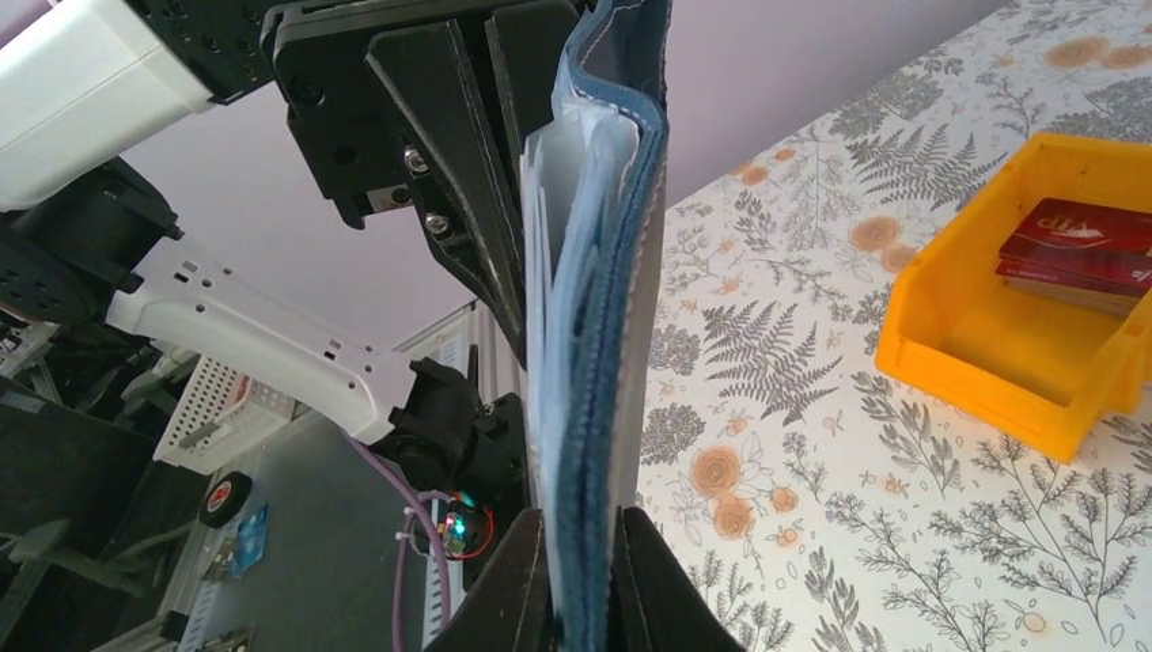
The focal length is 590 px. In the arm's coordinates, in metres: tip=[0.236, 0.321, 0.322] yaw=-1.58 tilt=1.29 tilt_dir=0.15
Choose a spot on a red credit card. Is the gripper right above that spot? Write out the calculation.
Red credit card: at (1073, 238)
Where the gripper would land: below the picture
Offset right in the picture: about 0.206 m
Offset up in the picture: about 0.268 m
Picture right, in the arm's axes = (cos(yaw), sin(yaw)) = (cos(-1.58), sin(-1.58)) = (-0.009, -1.000)
Picture up, in the arm's axes = (-sin(yaw), cos(yaw)) = (1.000, -0.009)
Move = offset right * picture right + offset up * picture up = 0.206 * (-0.009, -1.000) + 0.268 * (1.000, -0.009) = (0.266, -0.208) m
Goal = tip + move = (0.236, 0.321) + (0.266, -0.208) = (0.502, 0.113) m
Length of the move = sqrt(0.266^2 + (-0.208)^2) = 0.338 m
Lined up (within 0.02 m)? 0.338 >= 0.02, so no
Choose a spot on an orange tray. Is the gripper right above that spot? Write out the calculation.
Orange tray: at (1034, 360)
Where the gripper would land: below the picture
Offset right in the picture: about 0.156 m
Offset up in the picture: about 0.212 m
Picture right, in the arm's axes = (cos(yaw), sin(yaw)) = (cos(-1.58), sin(-1.58)) = (-0.009, -1.000)
Picture up, in the arm's axes = (-sin(yaw), cos(yaw)) = (1.000, -0.009)
Move = offset right * picture right + offset up * picture up = 0.156 * (-0.009, -1.000) + 0.212 * (1.000, -0.009) = (0.211, -0.158) m
Goal = tip + move = (0.236, 0.321) + (0.211, -0.158) = (0.447, 0.163) m
Length of the move = sqrt(0.211^2 + (-0.158)^2) = 0.264 m
Lined up (within 0.02 m)? 0.264 >= 0.02, so no
